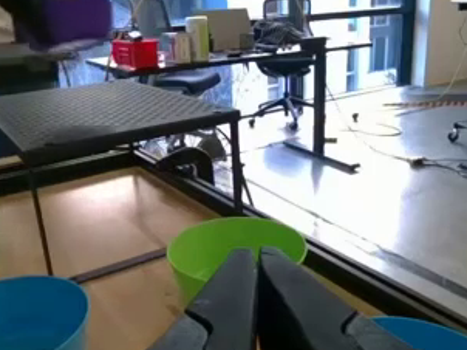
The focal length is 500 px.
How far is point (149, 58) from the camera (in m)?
2.47
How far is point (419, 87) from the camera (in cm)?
538.0
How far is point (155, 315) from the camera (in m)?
0.42
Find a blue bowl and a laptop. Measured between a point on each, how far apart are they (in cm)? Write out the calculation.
Blue bowl: pixel (5, 330), depth: about 39.5 cm
Laptop: pixel (228, 19), depth: about 261.4 cm
Gap in the image plane: about 100.4 cm
Depth gap = 261.4 - 39.5 = 221.9 cm
Total distance = sqrt(gap in the image plane^2 + depth gap^2) = sqrt(100.4^2 + 221.9^2) = 243.6 cm
